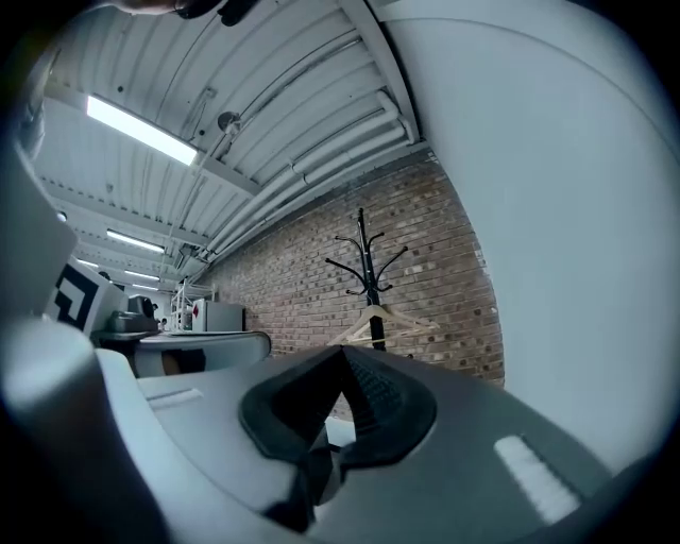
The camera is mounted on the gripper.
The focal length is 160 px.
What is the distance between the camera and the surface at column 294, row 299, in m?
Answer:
1.53 m
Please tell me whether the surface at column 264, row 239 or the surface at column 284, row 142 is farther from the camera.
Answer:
the surface at column 264, row 239
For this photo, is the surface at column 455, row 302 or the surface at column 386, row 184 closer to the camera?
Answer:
the surface at column 455, row 302
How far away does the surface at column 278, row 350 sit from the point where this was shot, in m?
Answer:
1.52 m
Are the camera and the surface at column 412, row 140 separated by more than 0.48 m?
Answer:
yes
